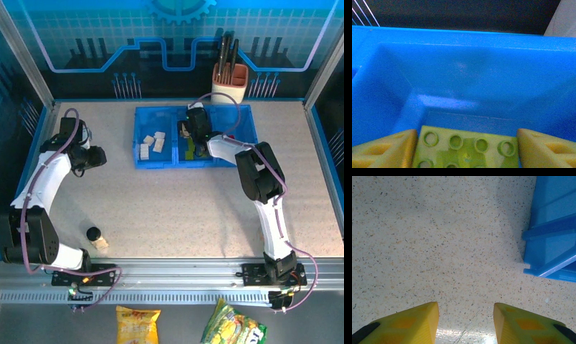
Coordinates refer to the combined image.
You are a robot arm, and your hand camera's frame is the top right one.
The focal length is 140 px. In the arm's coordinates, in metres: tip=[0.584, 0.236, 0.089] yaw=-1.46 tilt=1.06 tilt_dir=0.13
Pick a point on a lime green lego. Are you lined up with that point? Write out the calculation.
Lime green lego: at (466, 149)
Spot straight below the gripper: (466, 136)
Gap right in the image ≈ 0.000 m
Gap up in the image ≈ -0.009 m
Image right, in the arm's axes = (cos(yaw), sin(yaw)) = (cos(-1.46), sin(-1.46)) = (0.111, -0.994)
Image up, in the arm's axes = (-sin(yaw), cos(yaw)) = (0.994, 0.111)
Move = gap right · image right + gap up · image up = 0.000 · (0.111, -0.994) + (-0.009) · (0.994, 0.111) = (-0.009, -0.001) m
New position = tip + move = (0.584, 0.236) + (-0.009, -0.001) = (0.575, 0.235) m
Length of the move = √((-0.009)² + (-0.001)²) = 0.009 m
Lined up (within 0.02 m)? 0.009 < 0.02, so yes
